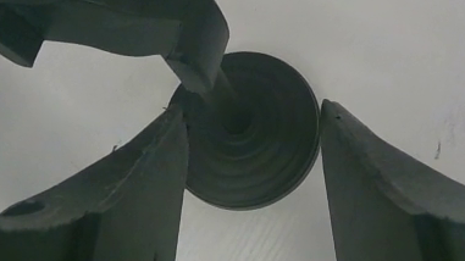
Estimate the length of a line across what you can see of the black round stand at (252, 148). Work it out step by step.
True span ≈ 10.9 cm
Edge pixels: (236, 52), (262, 205)
Apparent span = √((262 - 236)² + (205 - 52)²) = 155 px
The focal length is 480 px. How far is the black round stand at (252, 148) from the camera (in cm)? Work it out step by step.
Depth = focal length · true span / apparent span = 480 · 10.9 / 155 = 33.8 cm
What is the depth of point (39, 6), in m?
0.151
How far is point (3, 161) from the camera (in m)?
0.361
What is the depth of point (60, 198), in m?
0.081
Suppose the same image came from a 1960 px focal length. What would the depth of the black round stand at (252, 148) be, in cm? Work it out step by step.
Depth = focal length · true span / apparent span = 1960 · 10.9 / 155 = 137.8 cm
